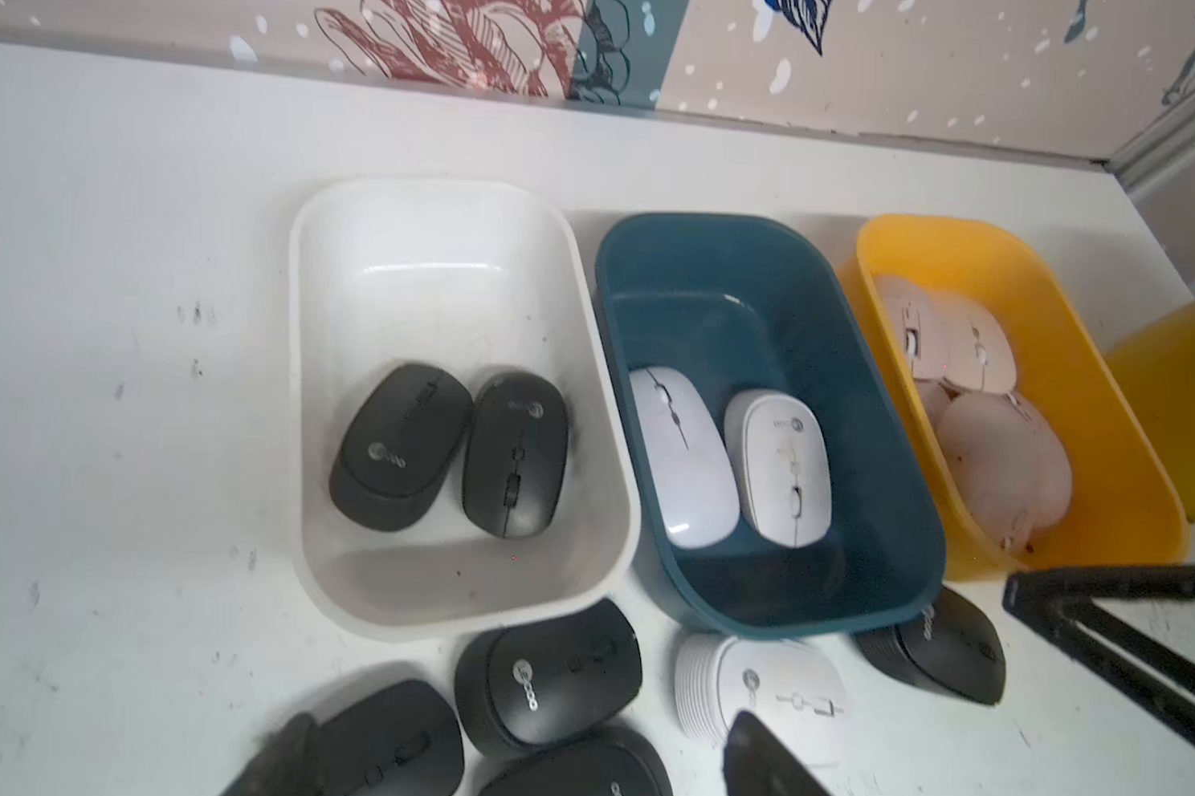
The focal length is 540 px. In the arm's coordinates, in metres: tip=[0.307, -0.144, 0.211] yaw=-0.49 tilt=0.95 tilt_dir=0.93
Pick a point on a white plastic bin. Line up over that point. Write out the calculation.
White plastic bin: pixel (418, 190)
Spot straight below the gripper: (444, 726)
Error right in the picture ≈ -0.033 m
Error up in the picture ≈ 0.275 m
Picture right, in the arm's axes = (cos(yaw), sin(yaw)) = (cos(-0.49), sin(-0.49)) = (0.882, -0.471)
Picture up, in the arm's axes = (-sin(yaw), cos(yaw)) = (0.471, 0.882)
Move = error right × picture right + error up × picture up = -0.033 × (0.882, -0.471) + 0.275 × (0.471, 0.882) = (0.100, 0.258) m
Goal = tip + move = (0.307, -0.144) + (0.100, 0.258) = (0.407, 0.114) m
Distance to move = √(0.100² + 0.258²) = 0.277 m
Lined up before moving (within 0.02 m)? 0.277 ≥ 0.02, so no
